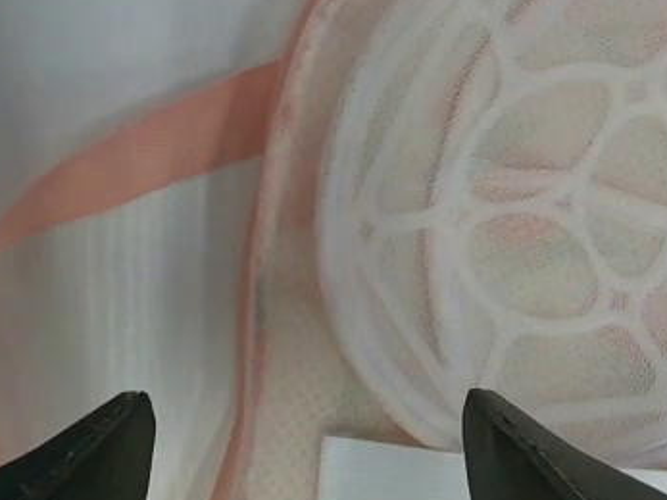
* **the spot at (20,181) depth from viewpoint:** 17.3 centimetres
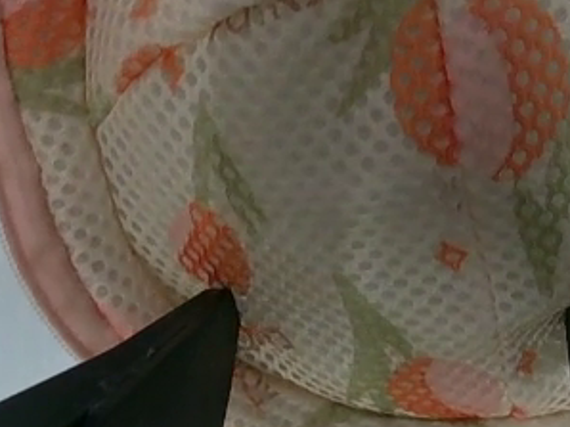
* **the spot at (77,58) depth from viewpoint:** 14.0 centimetres
